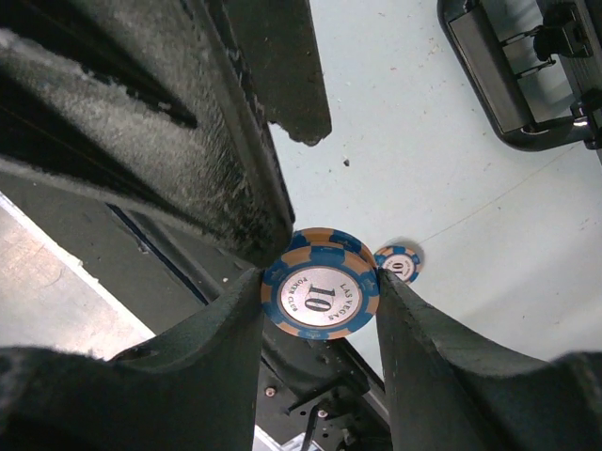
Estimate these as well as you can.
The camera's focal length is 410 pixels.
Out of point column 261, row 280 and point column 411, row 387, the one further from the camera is point column 261, row 280.
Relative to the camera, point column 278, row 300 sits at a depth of fourteen centimetres.
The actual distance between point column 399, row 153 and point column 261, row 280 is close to twenty-one centimetres.
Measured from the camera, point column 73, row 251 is thirty-four centimetres away.
